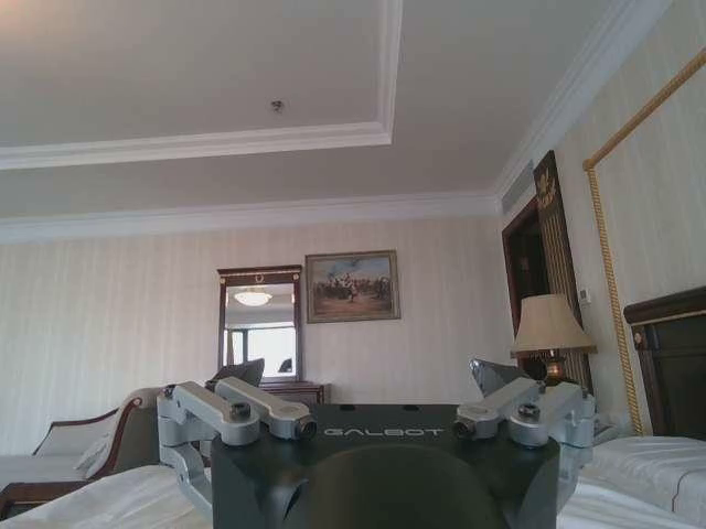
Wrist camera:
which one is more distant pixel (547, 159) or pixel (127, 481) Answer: pixel (547, 159)
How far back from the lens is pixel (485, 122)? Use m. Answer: 2.80 m
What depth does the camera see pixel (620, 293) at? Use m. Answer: 2.02 m
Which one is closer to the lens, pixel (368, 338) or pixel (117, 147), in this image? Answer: pixel (117, 147)
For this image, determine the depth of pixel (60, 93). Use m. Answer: 2.46 m
